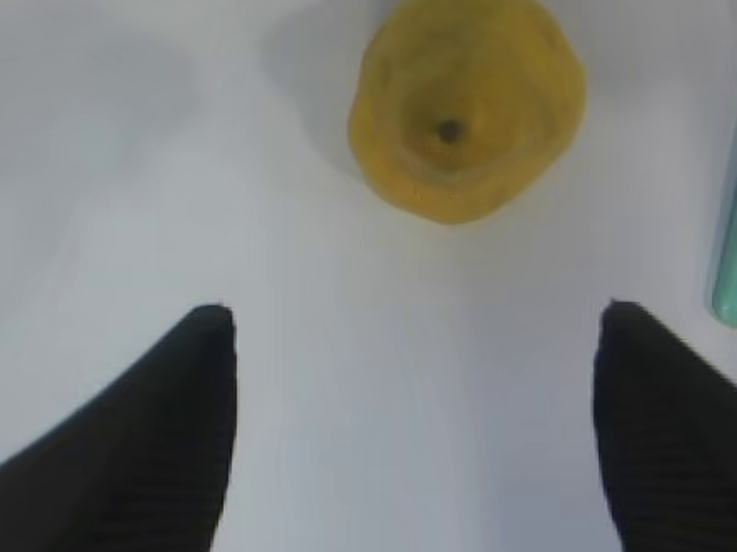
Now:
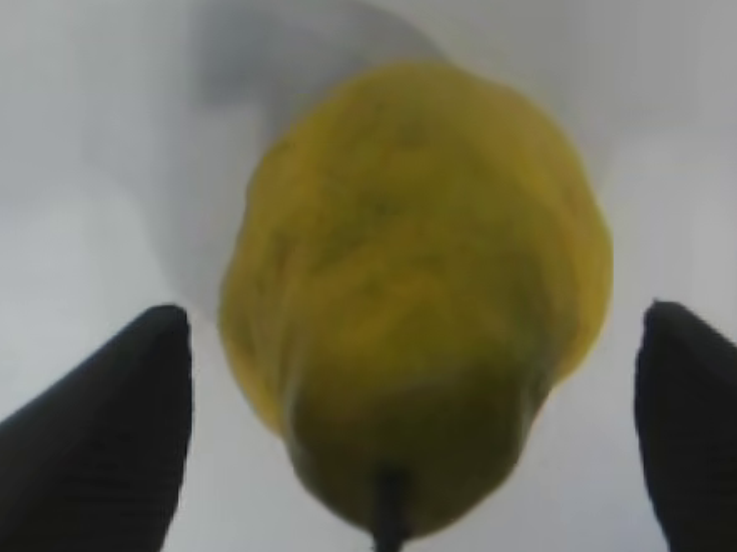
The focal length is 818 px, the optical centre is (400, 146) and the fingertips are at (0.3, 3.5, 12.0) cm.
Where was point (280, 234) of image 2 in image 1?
[382, 57]
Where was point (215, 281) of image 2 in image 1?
[344, 119]
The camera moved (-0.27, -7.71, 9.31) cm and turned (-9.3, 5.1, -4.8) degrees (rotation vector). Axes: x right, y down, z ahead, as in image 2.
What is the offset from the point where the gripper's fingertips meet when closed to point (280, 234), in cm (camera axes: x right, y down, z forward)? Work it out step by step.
In image 1: (382, 57)
Lens distortion: small
With the camera's turn undone = (382, 57) rotated by (9.3, -5.1, 4.8) degrees = (321, -86)
Disparity in y = -86 − 234 = -320 px
Pixels from centre = -86 − 146 = -232 px
Depth = (focal length × move down − pixels from centre × move ahead) ÷ disparity = (818 × (-7.71) − (-232) × 9.31) ÷ (-320) = (-6306.78 − (-2159.92)) ÷ (-320) = -4146.86 ÷ (-320) = 13.0 cm
Right of the camera = (x − centre x) × depth ÷ focal length = (280 − 400) × 13.0 ÷ 818 = -1.9 cm
Down from the camera = (y − centre y) × depth ÷ focal length = (234 − 146) × 13.0 ÷ 818 = 1.4 cm
From the fingertips = (right, down, depth) − fingertips = (-1.9, 1.4, 13.0) − (0.3, 3.5, 12.0) = (-2.2, -2.1, 1.0) cm
If I closed now, would that point be between the fingertips? no
